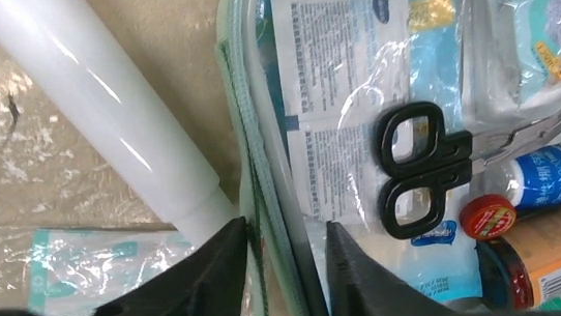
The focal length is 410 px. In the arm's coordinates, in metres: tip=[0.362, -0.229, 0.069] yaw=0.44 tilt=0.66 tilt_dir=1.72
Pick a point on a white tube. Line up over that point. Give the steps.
White tube: at (26, 3)
Spot straight below the gripper: (285, 226)
Offset right in the image ≈ -0.082 m
Offset up in the image ≈ 0.076 m
Image right, in the arm's axes = (cos(yaw), sin(yaw)) = (cos(0.44), sin(0.44)) = (0.905, 0.426)
Image up, in the arm's axes = (-sin(yaw), cos(yaw)) = (-0.426, 0.905)
Move = offset right · image right + offset up · image up = -0.082 · (0.905, 0.426) + 0.076 · (-0.426, 0.905) = (-0.107, 0.034) m
Target = tip + move = (0.362, -0.229) + (-0.107, 0.034) = (0.255, -0.195) m
Distance to move = √((-0.107)² + 0.034²) = 0.112 m
Already lined up (within 0.02 m)? 0.112 ≥ 0.02, so no
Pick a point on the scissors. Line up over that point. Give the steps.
Scissors: at (453, 156)
Spot straight below the gripper: (285, 226)
Offset right in the image ≈ 0.078 m
Offset up in the image ≈ 0.020 m
Image right, in the arm's axes = (cos(yaw), sin(yaw)) = (cos(0.44), sin(0.44)) = (0.905, 0.426)
Image up, in the arm's axes = (-sin(yaw), cos(yaw)) = (-0.426, 0.905)
Move = offset right · image right + offset up · image up = 0.078 · (0.905, 0.426) + 0.020 · (-0.426, 0.905) = (0.062, 0.051) m
Target = tip + move = (0.362, -0.229) + (0.062, 0.051) = (0.424, -0.178) m
Distance to move = √(0.062² + 0.051²) = 0.080 m
Already lined up (within 0.02 m)? 0.080 ≥ 0.02, so no
